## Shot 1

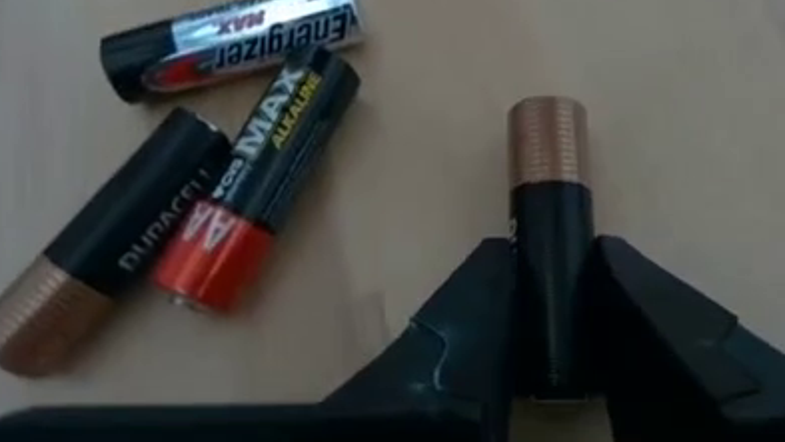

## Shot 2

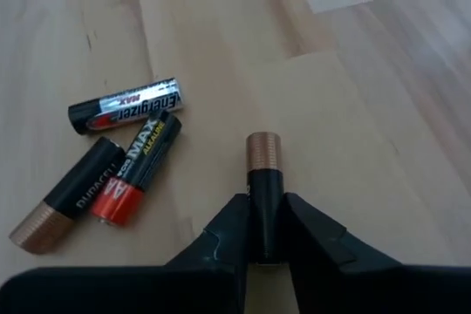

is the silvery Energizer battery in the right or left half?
Left.
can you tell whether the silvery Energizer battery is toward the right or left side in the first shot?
Left.
